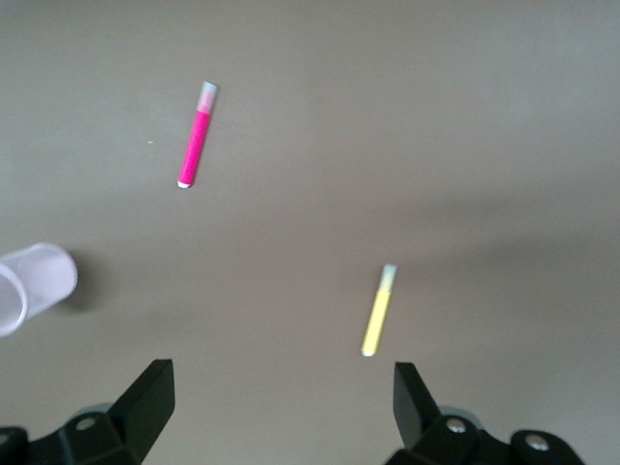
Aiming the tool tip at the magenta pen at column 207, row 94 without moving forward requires 0.116 m to the left and 0.197 m up.
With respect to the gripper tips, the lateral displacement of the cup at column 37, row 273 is 0.320 m to the left.
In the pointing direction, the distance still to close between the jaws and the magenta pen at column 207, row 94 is 0.324 m.
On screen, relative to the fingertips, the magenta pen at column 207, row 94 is higher.
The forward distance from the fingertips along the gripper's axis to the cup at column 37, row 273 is 0.289 m.
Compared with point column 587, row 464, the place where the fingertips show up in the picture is higher.
